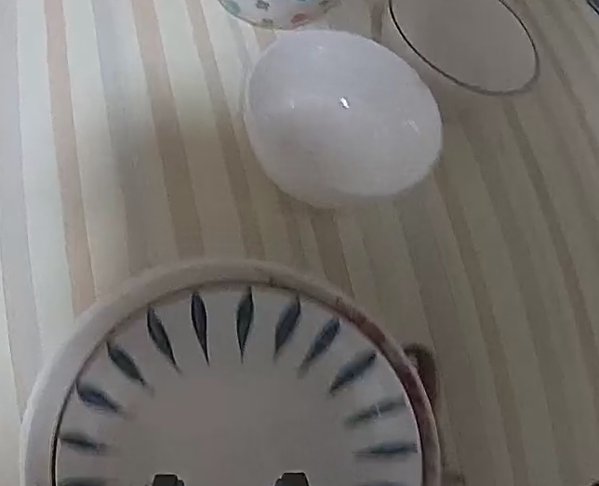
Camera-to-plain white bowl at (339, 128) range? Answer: 0.381 metres
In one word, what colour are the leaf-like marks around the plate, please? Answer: Blue
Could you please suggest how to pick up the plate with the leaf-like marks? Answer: Grip it gently by the rim.
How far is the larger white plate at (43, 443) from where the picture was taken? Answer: 0.228 metres
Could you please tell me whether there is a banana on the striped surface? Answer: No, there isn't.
